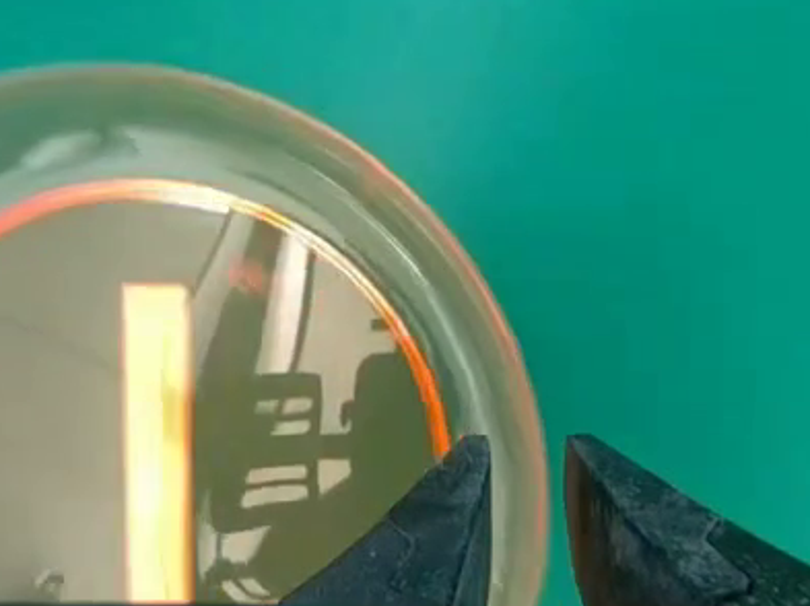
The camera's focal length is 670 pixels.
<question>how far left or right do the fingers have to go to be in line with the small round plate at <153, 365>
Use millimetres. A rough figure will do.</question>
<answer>76 mm left, roughly.</answer>
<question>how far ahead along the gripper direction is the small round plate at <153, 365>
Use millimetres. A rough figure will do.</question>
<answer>34 mm along the approach axis.</answer>
